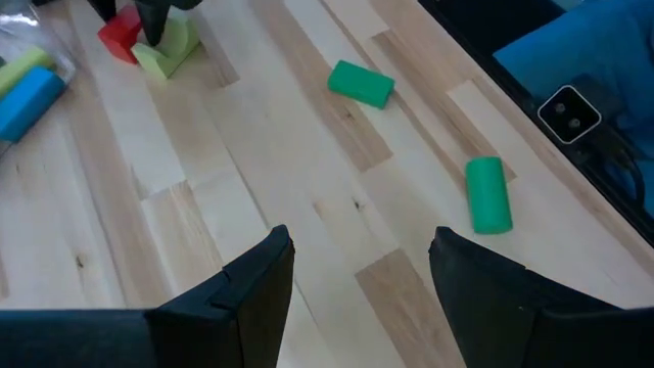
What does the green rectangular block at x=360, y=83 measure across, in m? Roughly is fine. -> 0.03 metres
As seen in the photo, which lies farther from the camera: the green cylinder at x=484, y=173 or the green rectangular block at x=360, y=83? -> The green rectangular block
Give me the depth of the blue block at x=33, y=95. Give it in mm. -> 308 millimetres
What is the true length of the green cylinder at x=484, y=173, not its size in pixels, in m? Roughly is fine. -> 0.06 metres
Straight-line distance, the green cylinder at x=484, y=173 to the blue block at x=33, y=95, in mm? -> 416 millimetres
